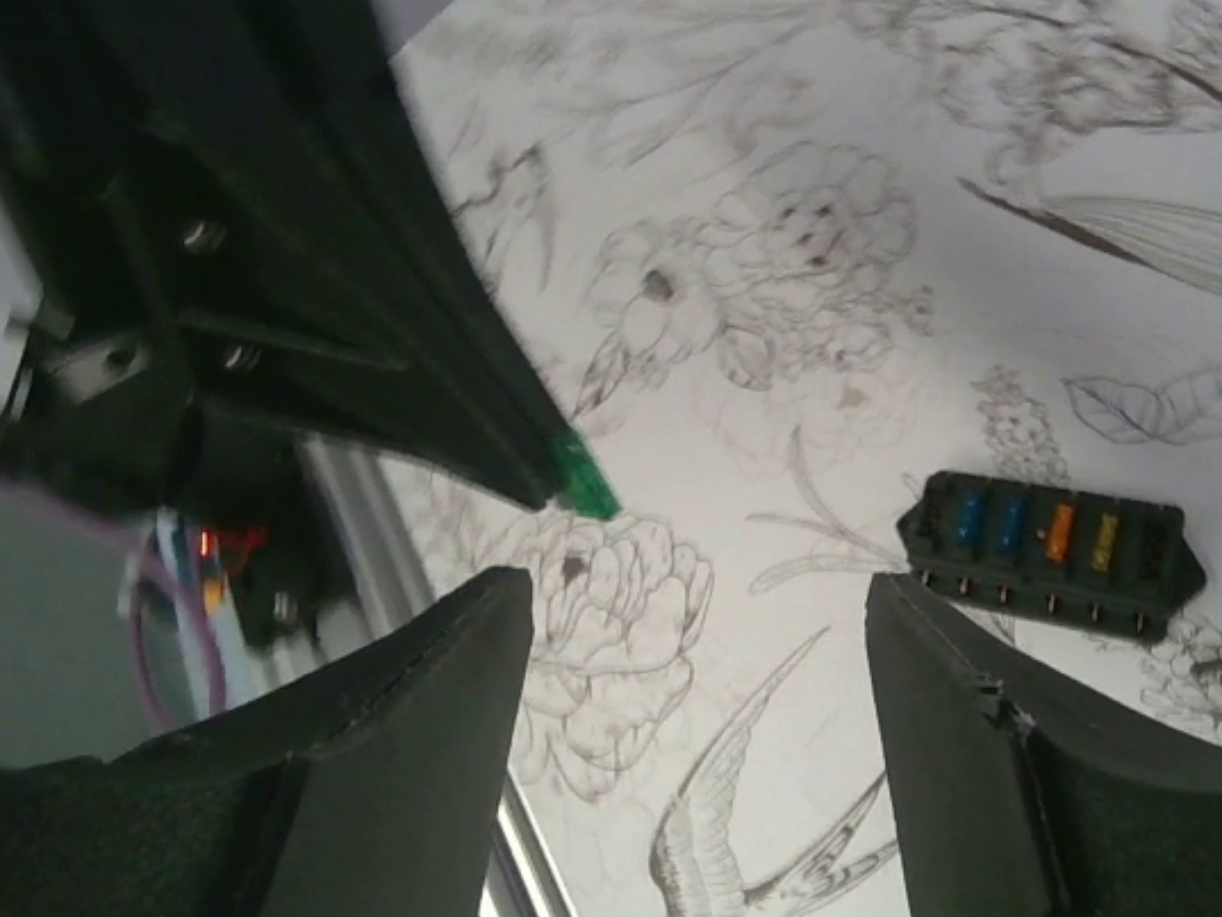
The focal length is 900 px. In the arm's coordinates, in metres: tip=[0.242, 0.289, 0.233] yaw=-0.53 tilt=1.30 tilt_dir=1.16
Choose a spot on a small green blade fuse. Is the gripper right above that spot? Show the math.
Small green blade fuse: pixel (590, 494)
Spot straight below the gripper: (925, 738)
Offset right in the picture: about -0.025 m
Offset up in the picture: about 0.026 m
Picture right, in the arm's axes = (cos(yaw), sin(yaw)) = (cos(-0.53), sin(-0.53)) = (0.863, -0.506)
Picture up, in the arm's axes = (-sin(yaw), cos(yaw)) = (0.506, 0.863)
Move = offset right * picture right + offset up * picture up = -0.025 * (0.863, -0.506) + 0.026 * (0.506, 0.863) = (-0.008, 0.035) m
Goal = tip + move = (0.242, 0.289) + (-0.008, 0.035) = (0.234, 0.324) m
Distance to move = sqrt((-0.008)^2 + 0.035^2) = 0.036 m
Lined up (within 0.02 m)? 0.036 >= 0.02, so no
